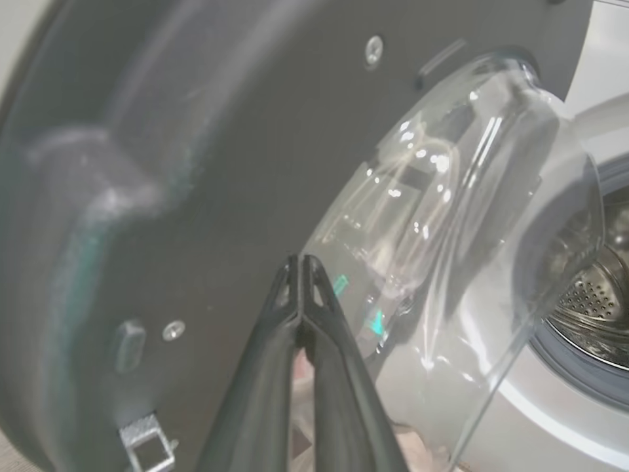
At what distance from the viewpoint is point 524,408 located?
0.466m

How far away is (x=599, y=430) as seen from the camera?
1.380 ft

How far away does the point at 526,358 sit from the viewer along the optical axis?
45.4 cm

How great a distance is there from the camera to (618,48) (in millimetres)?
297

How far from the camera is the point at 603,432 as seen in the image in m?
0.418

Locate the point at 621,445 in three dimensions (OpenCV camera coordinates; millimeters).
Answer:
(404, 276, 407)

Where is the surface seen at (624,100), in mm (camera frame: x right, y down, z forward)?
(315, -137, 311)

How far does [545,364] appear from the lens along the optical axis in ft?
1.452

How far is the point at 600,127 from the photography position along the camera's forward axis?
1.100 feet

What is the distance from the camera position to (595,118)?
13.11 inches

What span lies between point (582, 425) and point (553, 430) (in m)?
0.038

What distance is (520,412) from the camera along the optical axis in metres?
0.464

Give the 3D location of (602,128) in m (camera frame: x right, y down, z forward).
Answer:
(0.311, -0.116, 0.335)
